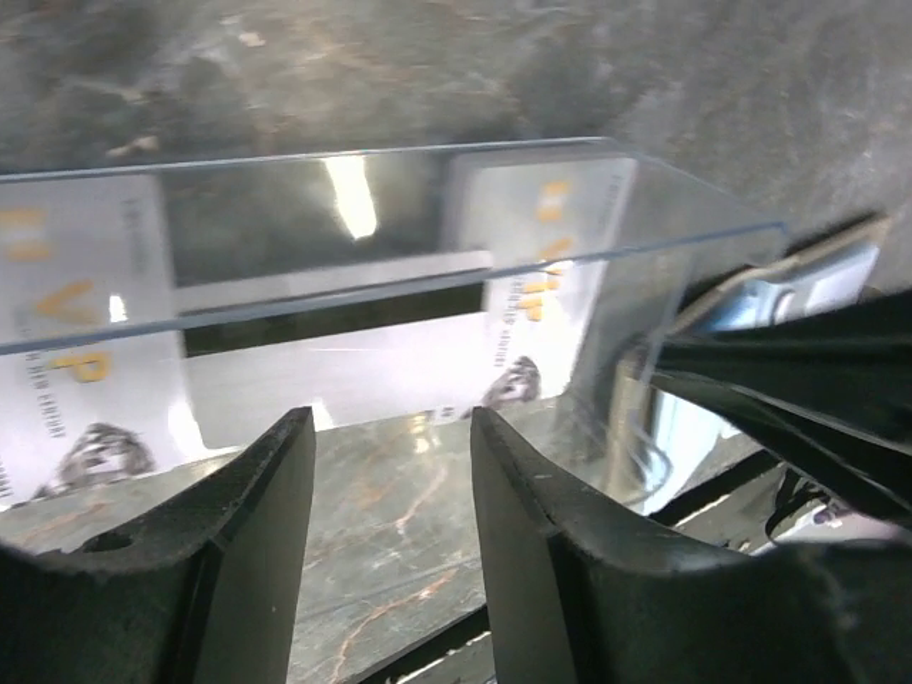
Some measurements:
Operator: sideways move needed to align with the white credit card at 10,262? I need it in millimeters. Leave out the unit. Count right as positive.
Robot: -83
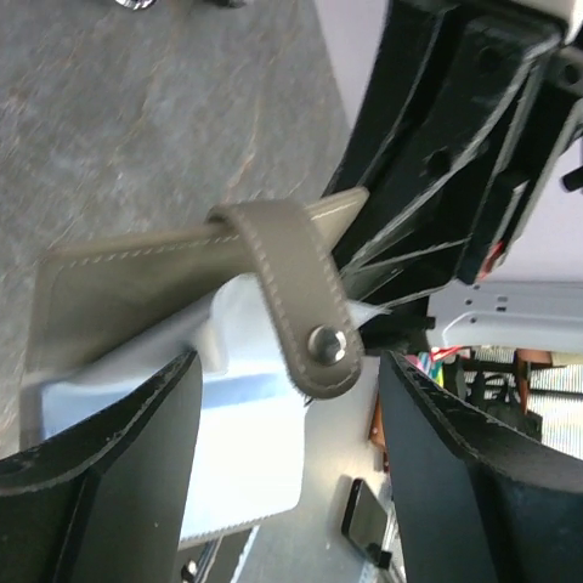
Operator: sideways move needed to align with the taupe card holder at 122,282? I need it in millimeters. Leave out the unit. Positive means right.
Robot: -38
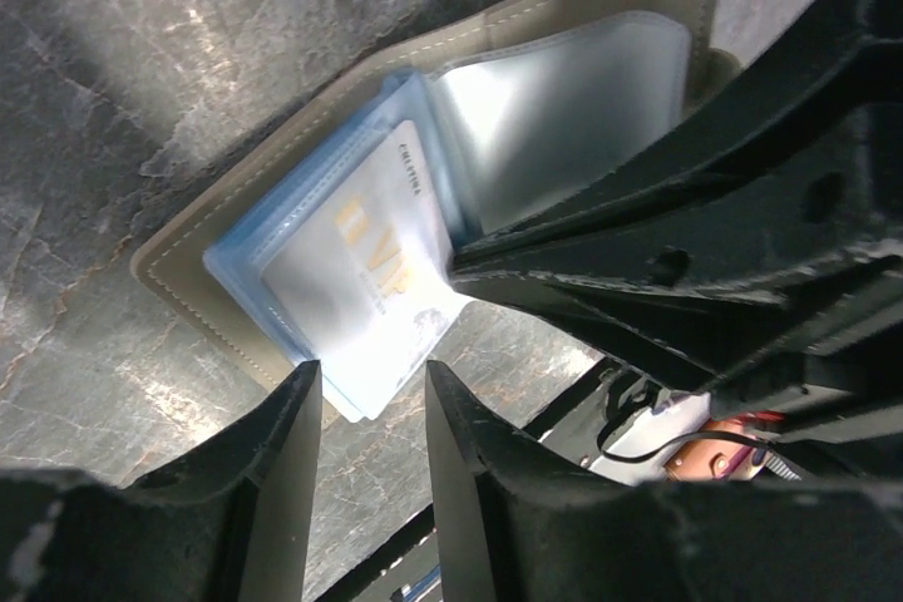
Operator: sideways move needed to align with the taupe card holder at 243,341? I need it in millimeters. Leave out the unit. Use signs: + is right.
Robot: -37
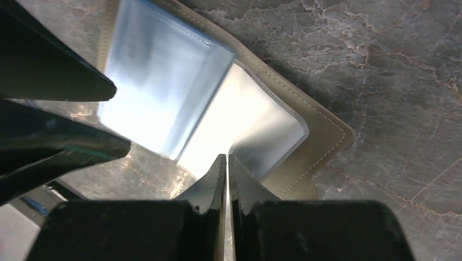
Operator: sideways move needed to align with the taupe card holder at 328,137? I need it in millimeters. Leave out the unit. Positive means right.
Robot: 58
